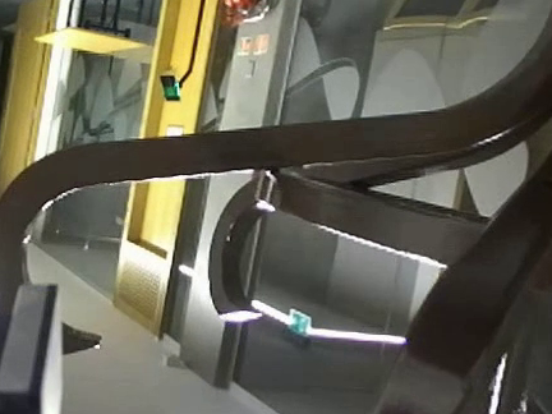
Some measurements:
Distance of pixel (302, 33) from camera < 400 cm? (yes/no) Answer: No
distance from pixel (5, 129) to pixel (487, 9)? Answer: 464 cm
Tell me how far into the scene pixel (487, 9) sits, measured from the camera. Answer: 435 cm
